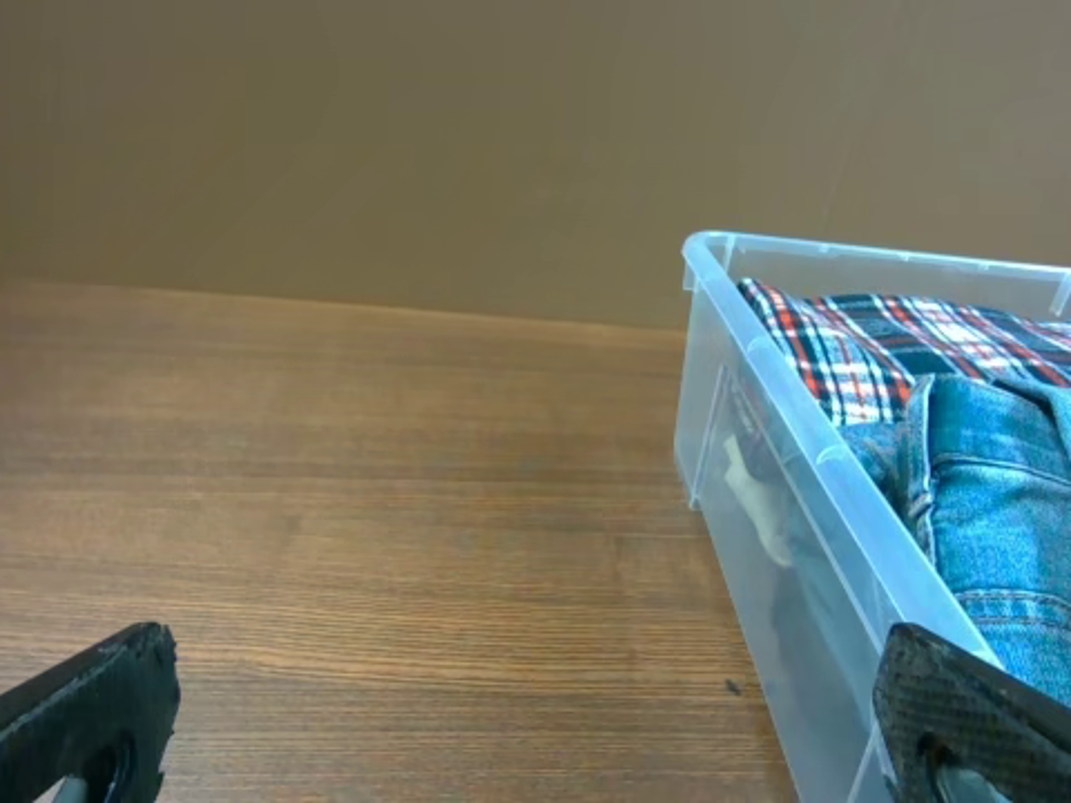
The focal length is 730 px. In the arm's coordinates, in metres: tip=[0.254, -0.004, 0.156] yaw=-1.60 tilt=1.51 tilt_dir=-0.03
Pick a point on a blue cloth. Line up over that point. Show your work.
Blue cloth: at (1069, 498)
Where the gripper would land: below the picture
Offset right in the picture ≈ 0.165 m
Offset up in the picture ≈ 0.106 m
Picture right, in the arm's axes = (cos(yaw), sin(yaw)) = (cos(-1.60), sin(-1.60)) = (-0.029, -1.000)
Picture up, in the arm's axes = (-sin(yaw), cos(yaw)) = (1.000, -0.029)
Move = offset right × picture right + offset up × picture up = 0.165 × (-0.029, -1.000) + 0.106 × (1.000, -0.029) = (0.101, -0.168) m
Goal = tip + move = (0.254, -0.004) + (0.101, -0.168) = (0.355, -0.172) m
Length of the move = √(0.101² + (-0.168)²) = 0.196 m
Lined up before moving (within 0.02 m)? 0.196 ≥ 0.02, so no
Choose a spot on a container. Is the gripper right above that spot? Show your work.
Container: at (795, 581)
Where the gripper would land: below the picture
Offset right in the picture ≈ 0.110 m
Offset up in the picture ≈ 0.134 m
Picture right, in the arm's axes = (cos(yaw), sin(yaw)) = (cos(-1.60), sin(-1.60)) = (-0.029, -1.000)
Picture up, in the arm's axes = (-sin(yaw), cos(yaw)) = (1.000, -0.029)
Move = offset right × picture right + offset up × picture up = 0.110 × (-0.029, -1.000) + 0.134 × (1.000, -0.029) = (0.131, -0.114) m
Goal = tip + move = (0.254, -0.004) + (0.131, -0.114) = (0.385, -0.118) m
Length of the move = √(0.131² + (-0.114)²) = 0.174 m
Lined up (within 0.02 m)? 0.174 ≥ 0.02, so no
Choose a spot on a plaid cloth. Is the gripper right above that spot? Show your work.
Plaid cloth: at (860, 342)
Where the gripper would land: below the picture
Offset right in the picture ≈ 0.155 m
Offset up in the picture ≈ 0.236 m
Picture right, in the arm's axes = (cos(yaw), sin(yaw)) = (cos(-1.60), sin(-1.60)) = (-0.029, -1.000)
Picture up, in the arm's axes = (-sin(yaw), cos(yaw)) = (1.000, -0.029)
Move = offset right × picture right + offset up × picture up = 0.155 × (-0.029, -1.000) + 0.236 × (1.000, -0.029) = (0.232, -0.162) m
Goal = tip + move = (0.254, -0.004) + (0.232, -0.162) = (0.486, -0.166) m
Length of the move = √(0.232² + (-0.162)²) = 0.283 m
Lined up (within 0.02 m)? 0.283 ≥ 0.02, so no
